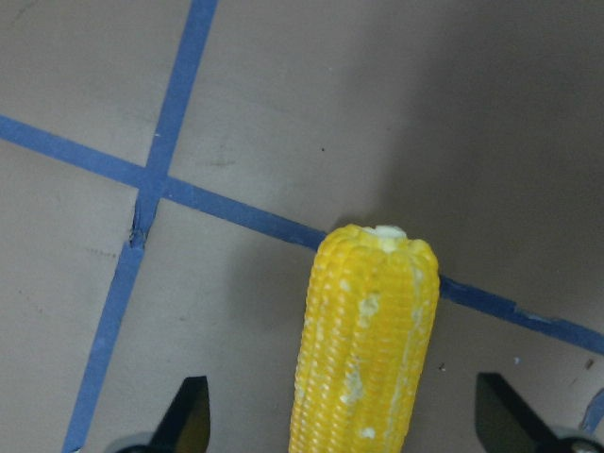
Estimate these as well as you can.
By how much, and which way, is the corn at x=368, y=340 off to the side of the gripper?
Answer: 1.1cm to the right
